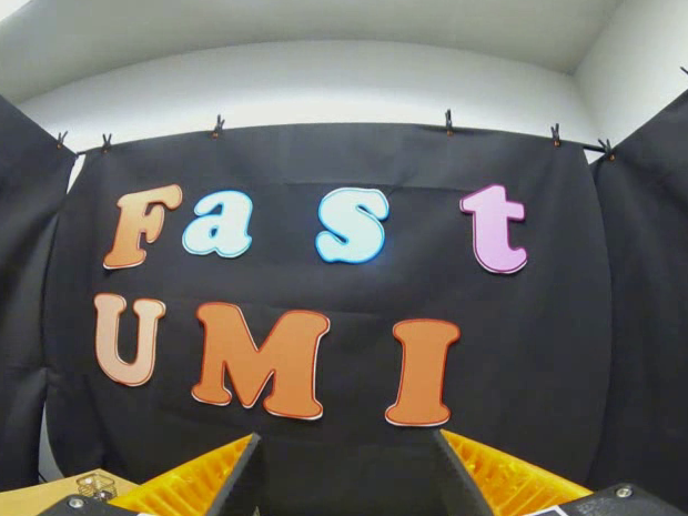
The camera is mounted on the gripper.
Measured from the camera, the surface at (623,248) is 30.3 in away.
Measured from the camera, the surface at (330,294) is 32.7 in away.
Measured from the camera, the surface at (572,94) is 77.9 in away.
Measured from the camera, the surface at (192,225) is 36.2 in away.
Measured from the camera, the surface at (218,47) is 88.4 in away.
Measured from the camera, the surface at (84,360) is 32.9 in away.
